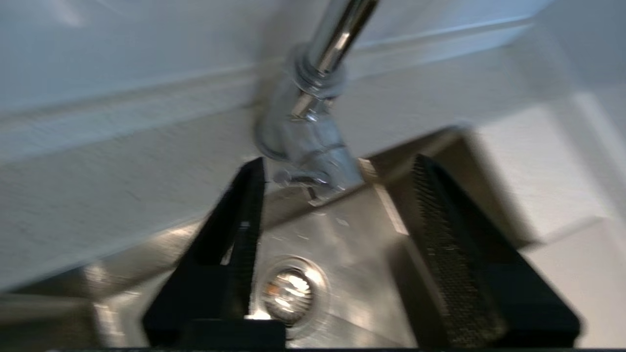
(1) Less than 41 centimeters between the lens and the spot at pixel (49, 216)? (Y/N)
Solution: Y
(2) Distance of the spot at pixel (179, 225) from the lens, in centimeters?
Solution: Maybe 26.5 centimeters.
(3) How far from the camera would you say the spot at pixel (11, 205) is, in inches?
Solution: Looks like 8.8 inches.
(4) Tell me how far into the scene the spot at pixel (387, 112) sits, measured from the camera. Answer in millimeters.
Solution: Close to 410 millimeters.
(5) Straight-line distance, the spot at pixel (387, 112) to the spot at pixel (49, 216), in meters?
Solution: I'd say 0.361 meters.
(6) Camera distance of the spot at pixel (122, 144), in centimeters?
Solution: Somewhere near 26.1 centimeters.
